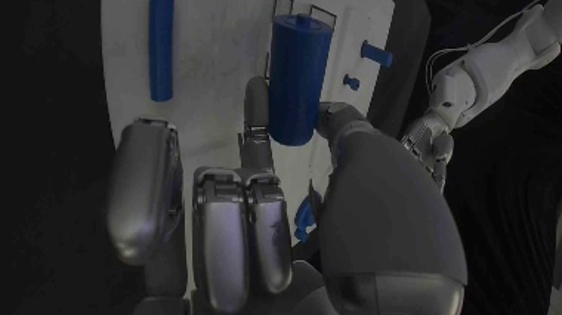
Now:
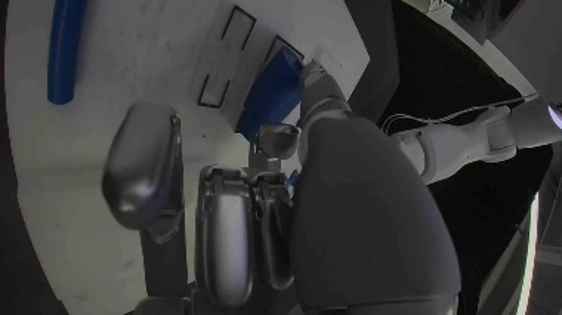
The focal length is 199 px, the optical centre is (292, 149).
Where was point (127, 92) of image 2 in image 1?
[210, 84]
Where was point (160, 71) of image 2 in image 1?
[232, 61]
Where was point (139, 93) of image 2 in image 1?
[219, 83]
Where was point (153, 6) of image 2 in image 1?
[217, 14]
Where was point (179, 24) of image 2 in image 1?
[239, 21]
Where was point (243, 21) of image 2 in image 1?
[284, 3]
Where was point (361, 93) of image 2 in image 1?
[396, 39]
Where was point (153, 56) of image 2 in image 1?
[225, 51]
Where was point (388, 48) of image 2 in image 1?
out of view
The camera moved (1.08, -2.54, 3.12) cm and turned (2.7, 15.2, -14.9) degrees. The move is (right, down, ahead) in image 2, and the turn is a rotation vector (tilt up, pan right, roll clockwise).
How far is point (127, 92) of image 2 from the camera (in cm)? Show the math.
Same point in image 1: (210, 84)
Lens distortion: too large to triangulate
Depth by eye ~ 9.0 cm
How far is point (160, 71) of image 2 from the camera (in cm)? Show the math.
Same point in image 1: (232, 61)
Lens distortion: too large to triangulate
Depth by eye ~ 10.0 cm
